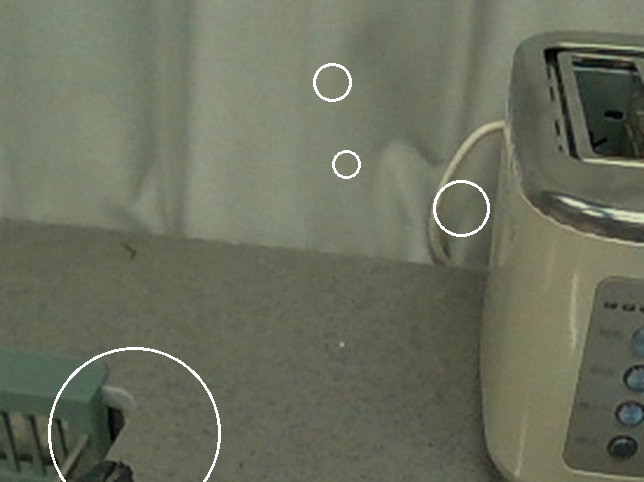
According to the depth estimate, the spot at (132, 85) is 65.9 centimetres from the camera.
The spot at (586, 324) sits 39.0 centimetres from the camera.
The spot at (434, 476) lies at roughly 48.5 centimetres from the camera.
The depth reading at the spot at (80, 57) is 64.5 centimetres.
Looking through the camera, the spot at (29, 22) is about 63.4 centimetres away.
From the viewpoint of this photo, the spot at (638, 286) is 37.6 centimetres away.
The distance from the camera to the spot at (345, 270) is 66.6 centimetres.
